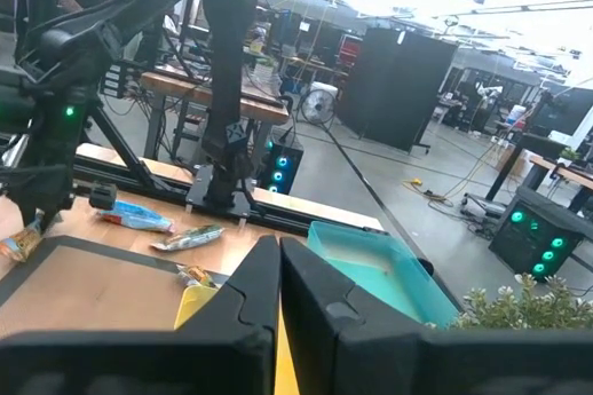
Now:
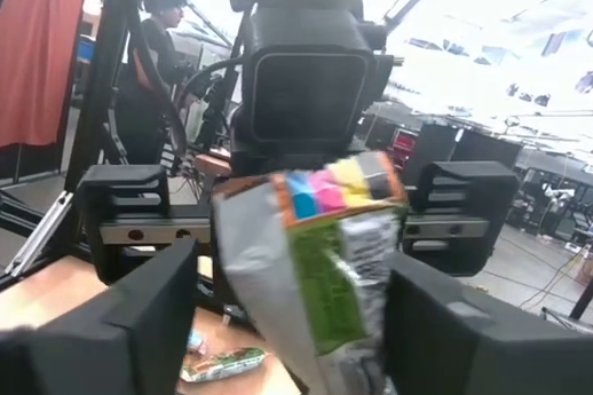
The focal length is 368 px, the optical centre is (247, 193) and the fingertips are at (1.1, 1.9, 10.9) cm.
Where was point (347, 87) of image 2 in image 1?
[252, 15]
